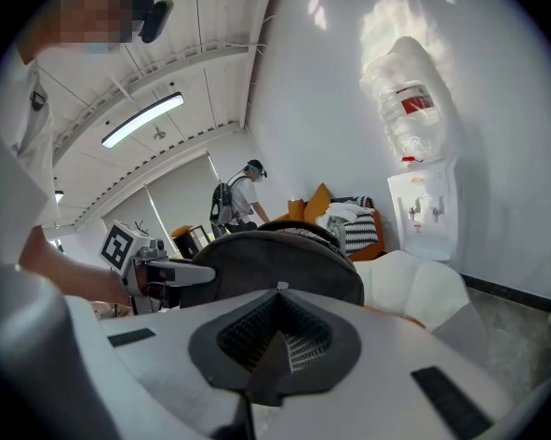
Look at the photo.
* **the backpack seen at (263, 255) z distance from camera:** 208 millimetres.
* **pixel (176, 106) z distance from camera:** 1244 millimetres.
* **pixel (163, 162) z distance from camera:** 2451 millimetres.
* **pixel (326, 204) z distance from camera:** 1324 millimetres.
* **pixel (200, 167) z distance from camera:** 2848 millimetres.
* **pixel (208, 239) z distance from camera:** 2778 millimetres.
